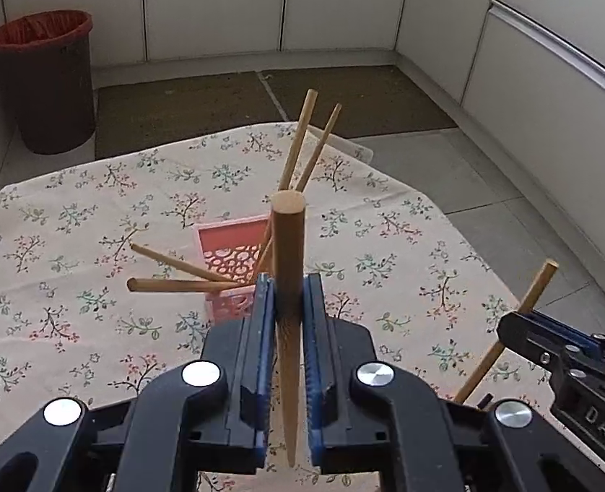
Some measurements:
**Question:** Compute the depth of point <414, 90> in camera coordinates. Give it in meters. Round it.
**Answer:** 1.4 metres.

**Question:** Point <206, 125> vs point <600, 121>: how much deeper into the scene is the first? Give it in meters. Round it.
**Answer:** 0.4 metres.

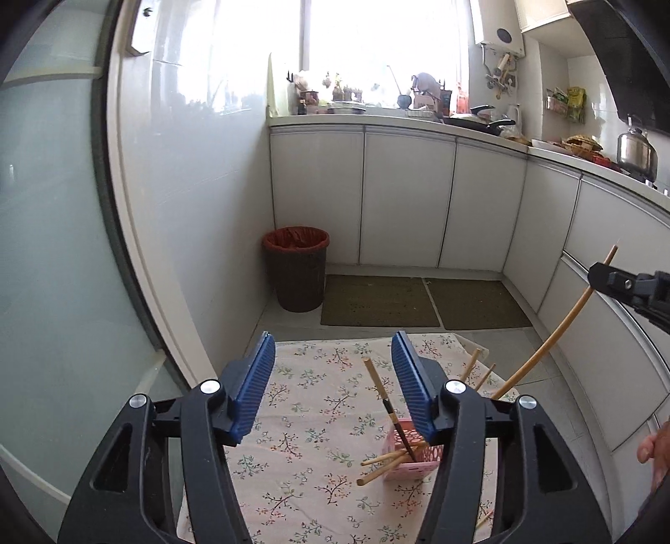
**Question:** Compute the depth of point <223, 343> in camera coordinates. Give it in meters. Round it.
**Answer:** 0.7 metres.

